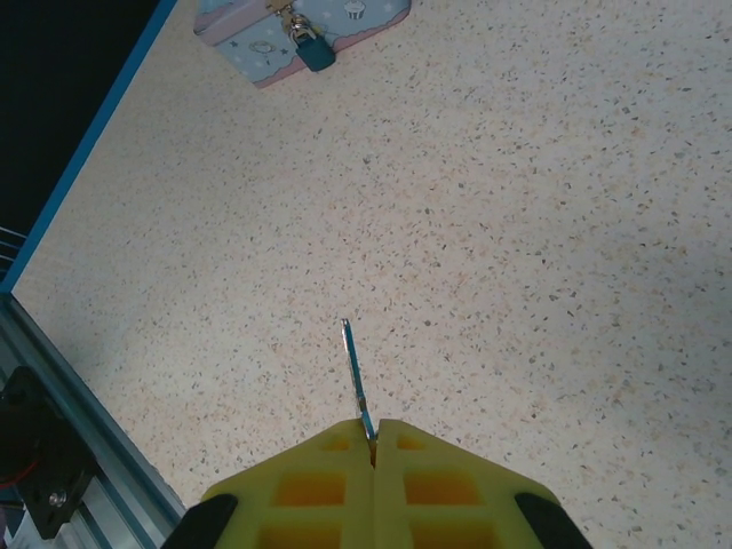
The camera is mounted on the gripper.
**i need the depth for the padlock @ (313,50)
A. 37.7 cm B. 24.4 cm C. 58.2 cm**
A. 37.7 cm

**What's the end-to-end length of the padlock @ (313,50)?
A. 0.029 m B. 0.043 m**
B. 0.043 m

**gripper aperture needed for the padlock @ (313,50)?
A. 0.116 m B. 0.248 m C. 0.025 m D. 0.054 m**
C. 0.025 m

